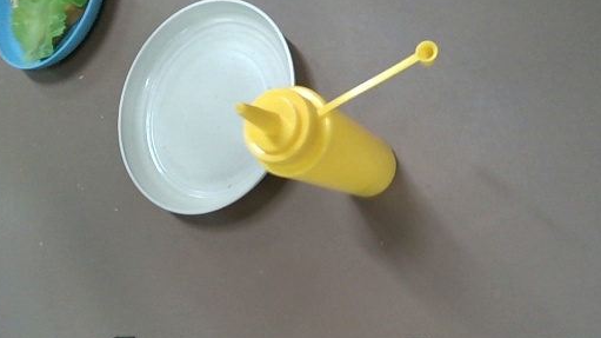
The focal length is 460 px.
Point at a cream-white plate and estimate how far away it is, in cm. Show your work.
Pixel: (220, 52)
Edge pixels: (167, 209), (236, 1)
Apparent size = sqrt((236 - 167)^2 + (209 - 1)^2) = 219 px
Actual size ≈ 19.7 cm
Depth = focal length * actual size / apparent size = 460 * 19.7 / 219 = 41.4 cm
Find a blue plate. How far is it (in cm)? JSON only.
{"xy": [5, 41], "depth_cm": 55.9}
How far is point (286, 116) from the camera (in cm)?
21.8
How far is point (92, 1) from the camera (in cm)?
49.2
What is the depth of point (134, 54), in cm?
49.1
